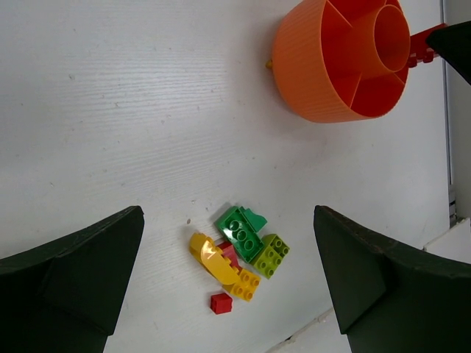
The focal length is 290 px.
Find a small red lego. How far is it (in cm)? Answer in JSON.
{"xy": [221, 301], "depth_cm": 32.1}
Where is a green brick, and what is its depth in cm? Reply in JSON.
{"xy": [232, 224], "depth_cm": 32.9}
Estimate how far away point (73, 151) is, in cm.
25.0
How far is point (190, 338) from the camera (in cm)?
32.0
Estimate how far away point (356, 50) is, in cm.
27.7
